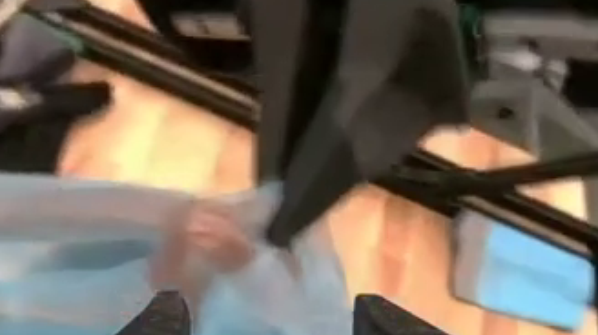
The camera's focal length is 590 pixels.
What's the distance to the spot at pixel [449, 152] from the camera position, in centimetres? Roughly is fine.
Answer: 78 centimetres or so.
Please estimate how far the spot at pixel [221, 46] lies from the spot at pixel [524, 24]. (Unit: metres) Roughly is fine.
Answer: 0.12 metres
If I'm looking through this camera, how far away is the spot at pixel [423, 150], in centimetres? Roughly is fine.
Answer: 74 centimetres or so.
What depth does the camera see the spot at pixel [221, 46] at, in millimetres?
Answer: Estimated at 254 millimetres.
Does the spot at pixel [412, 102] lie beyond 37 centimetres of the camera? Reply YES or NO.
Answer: NO
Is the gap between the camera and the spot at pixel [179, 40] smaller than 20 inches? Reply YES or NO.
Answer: YES
